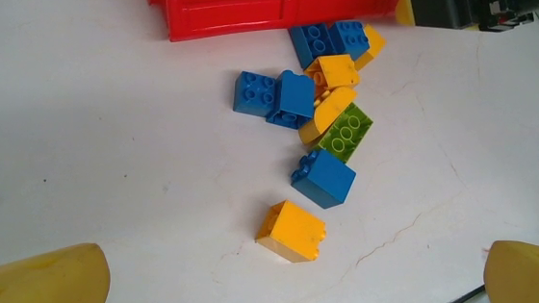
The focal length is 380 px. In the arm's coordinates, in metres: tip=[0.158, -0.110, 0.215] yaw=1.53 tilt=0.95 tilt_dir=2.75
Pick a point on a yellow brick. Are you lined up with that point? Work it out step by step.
Yellow brick: at (292, 232)
Going straight down, the gripper lands at: (168, 281)
Gap right in the picture ~ 0.081 m
Gap up in the picture ~ 0.034 m
Picture right, in the arm's axes = (cos(yaw), sin(yaw)) = (cos(1.53), sin(1.53)) = (0.041, 0.999)
Picture up, in the arm's axes = (-sin(yaw), cos(yaw)) = (-0.999, 0.041)
Move = gap right * picture right + gap up * picture up = 0.081 * (0.041, 0.999) + 0.034 * (-0.999, 0.041) = (-0.031, 0.082) m
Target = tip + move = (0.158, -0.110) + (-0.031, 0.082) = (0.127, -0.028) m
Length of the move = sqrt((-0.031)**2 + 0.082**2) = 0.088 m
Lined up (within 0.02 m)? 0.088 >= 0.02, so no
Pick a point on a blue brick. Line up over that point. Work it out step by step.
Blue brick: at (321, 179)
Going straight down, the gripper lands at: (168, 281)
Gap right in the picture ~ 0.108 m
Gap up in the picture ~ 0.077 m
Picture right, in the arm's axes = (cos(yaw), sin(yaw)) = (cos(1.53), sin(1.53)) = (0.041, 0.999)
Picture up, in the arm's axes = (-sin(yaw), cos(yaw)) = (-0.999, 0.041)
Move = gap right * picture right + gap up * picture up = 0.108 * (0.041, 0.999) + 0.077 * (-0.999, 0.041) = (-0.072, 0.111) m
Target = tip + move = (0.158, -0.110) + (-0.072, 0.111) = (0.086, 0.001) m
Length of the move = sqrt((-0.072)**2 + 0.111**2) = 0.132 m
Lined up already (within 0.02 m)? 0.132 >= 0.02, so no
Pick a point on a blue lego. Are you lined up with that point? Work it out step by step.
Blue lego: at (349, 39)
Going straight down, the gripper lands at: (168, 281)
Gap right in the picture ~ 0.138 m
Gap up in the picture ~ 0.218 m
Picture right, in the arm's axes = (cos(yaw), sin(yaw)) = (cos(1.53), sin(1.53)) = (0.041, 0.999)
Picture up, in the arm's axes = (-sin(yaw), cos(yaw)) = (-0.999, 0.041)
Move = gap right * picture right + gap up * picture up = 0.138 * (0.041, 0.999) + 0.218 * (-0.999, 0.041) = (-0.212, 0.147) m
Target = tip + move = (0.158, -0.110) + (-0.212, 0.147) = (-0.054, 0.037) m
Length of the move = sqrt((-0.212)**2 + 0.147**2) = 0.258 m
Lined up (within 0.02 m)? 0.258 >= 0.02, so no
